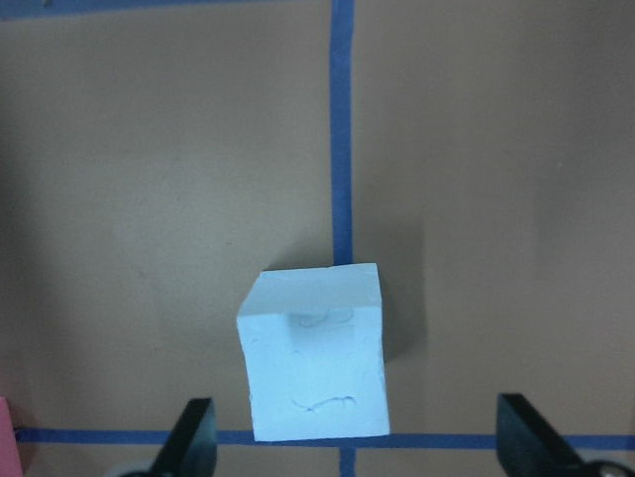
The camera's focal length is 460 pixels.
Pixel (205, 171) — depth?
A) 0.234 m
B) 0.500 m
Answer: A
What's the depth of pixel (199, 214) in this frame?
A) 0.056 m
B) 0.495 m
C) 0.240 m
D) 0.116 m
Answer: C
If you measured straight from pixel (138, 204) to pixel (568, 30) with a ruler, what would you get?
A) 0.220 m
B) 0.320 m
C) 0.151 m
Answer: A
If I'm looking through this camera, how far away is pixel (283, 45)?
A) 0.215 m
B) 0.468 m
Answer: A
